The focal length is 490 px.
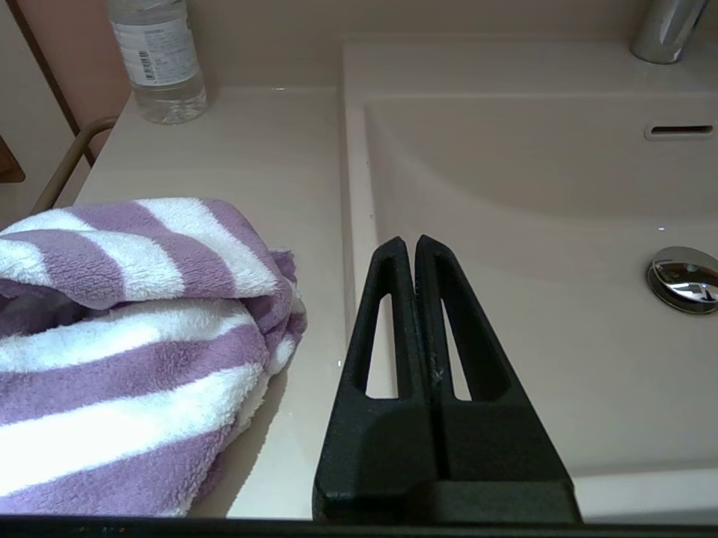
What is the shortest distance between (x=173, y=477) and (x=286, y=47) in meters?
0.427

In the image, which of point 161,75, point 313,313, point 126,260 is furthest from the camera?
point 161,75

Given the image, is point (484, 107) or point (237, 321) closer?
point (237, 321)

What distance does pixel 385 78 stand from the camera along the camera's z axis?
0.434 metres

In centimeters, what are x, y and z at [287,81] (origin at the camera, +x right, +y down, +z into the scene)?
(-7.6, -19.7, 51.3)

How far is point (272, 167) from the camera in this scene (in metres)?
0.430

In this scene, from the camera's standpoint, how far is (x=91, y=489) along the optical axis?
0.594ft

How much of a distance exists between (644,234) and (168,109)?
474 millimetres

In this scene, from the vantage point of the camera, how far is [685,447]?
319 millimetres

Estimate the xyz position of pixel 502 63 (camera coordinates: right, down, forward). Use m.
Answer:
(0.134, -0.192, 0.455)

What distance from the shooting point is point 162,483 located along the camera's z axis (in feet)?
0.624

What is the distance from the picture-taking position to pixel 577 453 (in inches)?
12.18

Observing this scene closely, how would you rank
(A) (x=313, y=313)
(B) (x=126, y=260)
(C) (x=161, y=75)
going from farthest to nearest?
1. (C) (x=161, y=75)
2. (A) (x=313, y=313)
3. (B) (x=126, y=260)

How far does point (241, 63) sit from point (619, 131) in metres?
0.372

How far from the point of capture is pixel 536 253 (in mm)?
447

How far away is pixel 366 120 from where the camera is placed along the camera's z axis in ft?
1.322

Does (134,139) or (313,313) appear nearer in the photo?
(313,313)

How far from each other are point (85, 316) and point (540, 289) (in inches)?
13.45

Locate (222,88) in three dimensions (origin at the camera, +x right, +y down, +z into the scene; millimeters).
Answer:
(-144, -189, 513)

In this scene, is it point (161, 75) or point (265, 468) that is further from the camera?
point (161, 75)

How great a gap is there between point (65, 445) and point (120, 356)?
4.1 cm

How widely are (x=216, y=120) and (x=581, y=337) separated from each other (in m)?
0.385

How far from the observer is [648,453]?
12.30 inches
